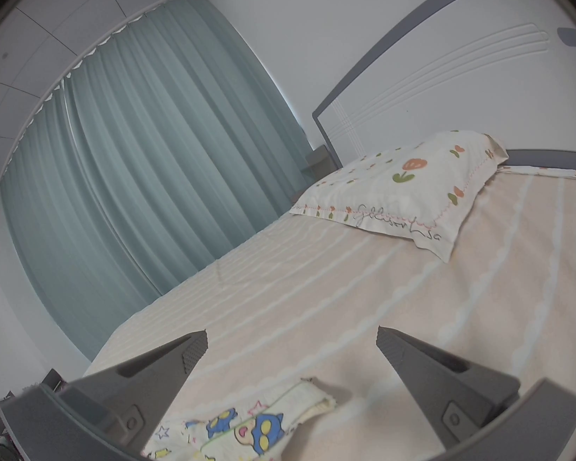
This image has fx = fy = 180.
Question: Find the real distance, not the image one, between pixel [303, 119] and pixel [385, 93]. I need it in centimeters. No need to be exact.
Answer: They're about 79 cm apart.

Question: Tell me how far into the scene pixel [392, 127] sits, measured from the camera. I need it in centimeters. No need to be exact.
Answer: Close to 58 cm.

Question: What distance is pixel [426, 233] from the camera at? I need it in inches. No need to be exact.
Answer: It's roughly 9 in from the lens.

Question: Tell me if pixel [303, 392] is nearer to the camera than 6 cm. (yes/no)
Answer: no

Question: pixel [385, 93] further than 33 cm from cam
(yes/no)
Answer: yes

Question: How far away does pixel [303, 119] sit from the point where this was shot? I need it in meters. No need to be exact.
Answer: Its depth is about 1.20 m.

